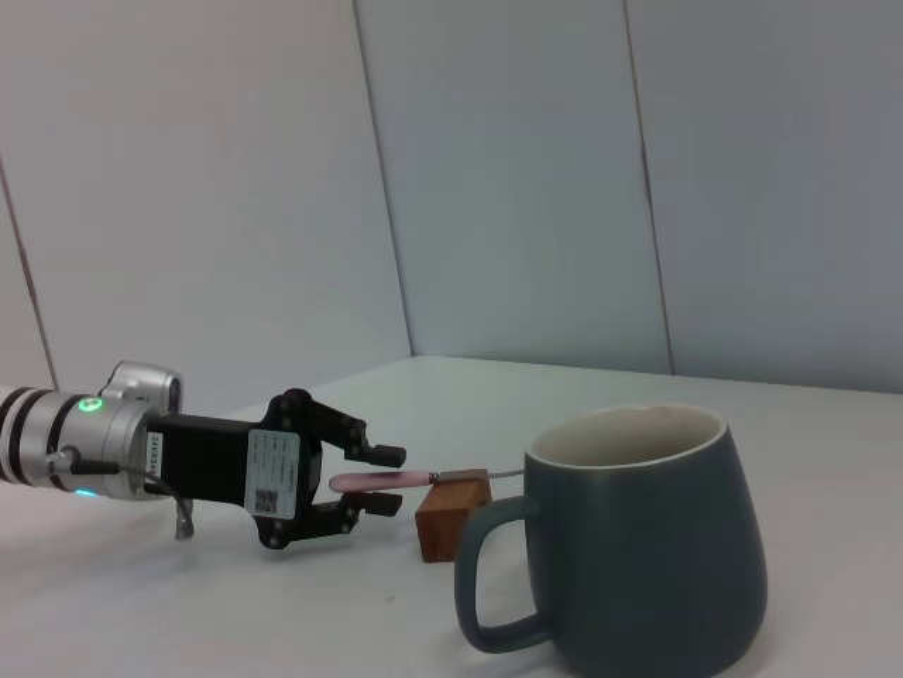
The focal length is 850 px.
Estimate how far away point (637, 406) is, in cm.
39.4
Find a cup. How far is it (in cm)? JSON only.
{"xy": [635, 507], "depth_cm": 31.9}
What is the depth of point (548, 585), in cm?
34.5
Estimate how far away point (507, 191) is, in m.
0.897
